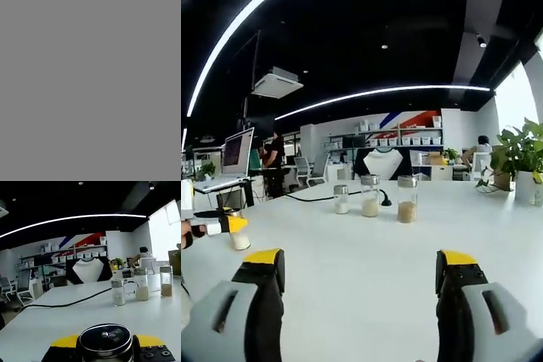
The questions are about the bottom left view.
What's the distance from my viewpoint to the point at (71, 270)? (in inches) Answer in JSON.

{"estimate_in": 46.3}

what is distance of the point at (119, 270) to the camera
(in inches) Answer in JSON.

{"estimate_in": 112.1}

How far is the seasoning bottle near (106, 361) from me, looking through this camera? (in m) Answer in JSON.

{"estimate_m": 0.067}

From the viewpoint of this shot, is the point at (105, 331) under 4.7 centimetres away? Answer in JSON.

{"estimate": false}

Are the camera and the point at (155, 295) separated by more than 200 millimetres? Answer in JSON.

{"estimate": true}

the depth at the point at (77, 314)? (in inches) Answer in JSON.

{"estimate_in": 14.1}

